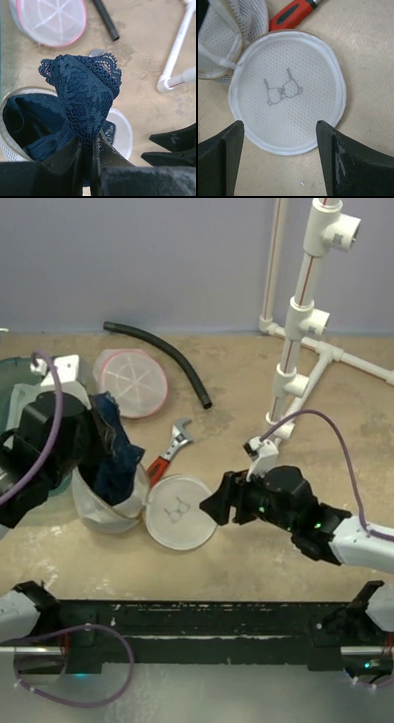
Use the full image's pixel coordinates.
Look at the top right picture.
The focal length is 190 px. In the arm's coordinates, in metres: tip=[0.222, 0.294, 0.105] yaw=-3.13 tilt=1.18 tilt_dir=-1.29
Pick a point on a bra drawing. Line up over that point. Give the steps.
Bra drawing: at (283, 91)
Spot straight below the gripper: (323, 130)
Gap right in the picture: about -0.050 m
Gap up in the picture: about 0.055 m
Picture right, in the arm's axes = (cos(yaw), sin(yaw)) = (cos(-3.13), sin(-3.13)) = (-1.000, -0.012)
Picture up, in the arm's axes = (-sin(yaw), cos(yaw)) = (0.012, -1.000)
Move = gap right * picture right + gap up * picture up = -0.050 * (-1.000, -0.012) + 0.055 * (0.012, -1.000) = (0.051, -0.054) m
Goal = tip + move = (0.222, 0.294) + (0.051, -0.054) = (0.273, 0.240) m
Length of the move = sqrt(0.051^2 + (-0.054)^2) = 0.074 m
Lined up already (within 0.02 m)? 0.074 >= 0.02, so no
